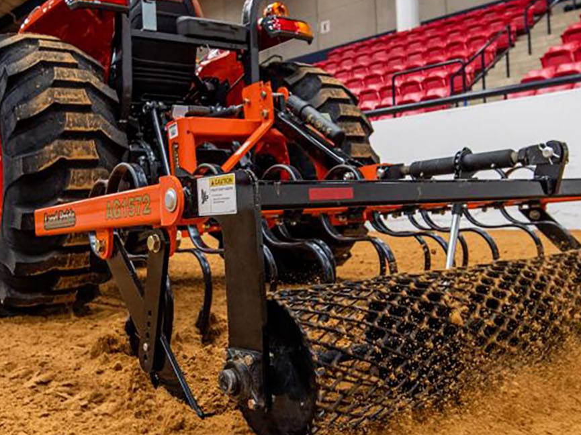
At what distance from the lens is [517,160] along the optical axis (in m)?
2.16

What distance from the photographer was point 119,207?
69.5 inches

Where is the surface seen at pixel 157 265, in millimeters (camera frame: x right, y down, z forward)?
(-329, 116, 1610)

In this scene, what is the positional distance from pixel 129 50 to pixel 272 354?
174 centimetres

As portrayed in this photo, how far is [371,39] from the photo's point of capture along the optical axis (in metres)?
15.2

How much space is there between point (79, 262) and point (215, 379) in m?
0.88

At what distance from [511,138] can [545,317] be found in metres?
4.42

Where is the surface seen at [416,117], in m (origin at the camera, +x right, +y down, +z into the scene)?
(1.30, -1.04, 6.55)

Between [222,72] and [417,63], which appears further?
[417,63]

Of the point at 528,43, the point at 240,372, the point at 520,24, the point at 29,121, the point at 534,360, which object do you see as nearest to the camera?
the point at 240,372

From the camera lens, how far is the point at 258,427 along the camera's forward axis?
140cm

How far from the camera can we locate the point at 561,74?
281 inches

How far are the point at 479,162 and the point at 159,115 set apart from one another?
1.46 meters

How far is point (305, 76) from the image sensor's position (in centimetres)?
332

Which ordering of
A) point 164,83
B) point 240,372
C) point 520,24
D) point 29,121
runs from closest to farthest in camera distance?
1. point 240,372
2. point 29,121
3. point 164,83
4. point 520,24

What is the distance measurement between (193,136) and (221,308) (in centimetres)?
86

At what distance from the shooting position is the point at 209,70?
3.42 meters

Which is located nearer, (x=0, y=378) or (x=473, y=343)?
(x=473, y=343)

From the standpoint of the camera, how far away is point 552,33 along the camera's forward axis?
11.2 meters

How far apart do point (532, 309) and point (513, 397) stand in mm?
271

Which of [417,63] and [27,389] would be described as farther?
[417,63]

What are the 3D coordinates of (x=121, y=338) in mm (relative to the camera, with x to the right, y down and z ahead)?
(-577, 411, 2230)

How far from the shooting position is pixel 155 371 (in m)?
1.67
